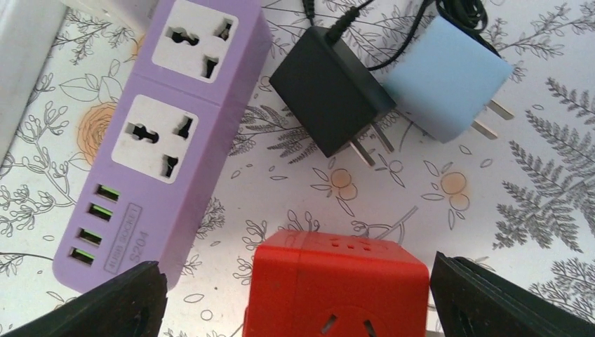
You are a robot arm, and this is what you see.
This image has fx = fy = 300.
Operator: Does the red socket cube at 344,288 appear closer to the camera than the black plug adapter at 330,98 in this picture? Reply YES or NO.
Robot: YES
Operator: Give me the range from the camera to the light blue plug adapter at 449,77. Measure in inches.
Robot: Depth: 5.1 inches.
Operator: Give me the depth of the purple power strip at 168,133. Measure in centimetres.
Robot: 13.8 centimetres.
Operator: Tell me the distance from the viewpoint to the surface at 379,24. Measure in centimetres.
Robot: 16.4 centimetres or so.
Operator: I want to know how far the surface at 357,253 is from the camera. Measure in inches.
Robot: Somewhere near 4.2 inches.
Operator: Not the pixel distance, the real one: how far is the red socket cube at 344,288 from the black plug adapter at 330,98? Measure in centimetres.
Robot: I get 7.7 centimetres.
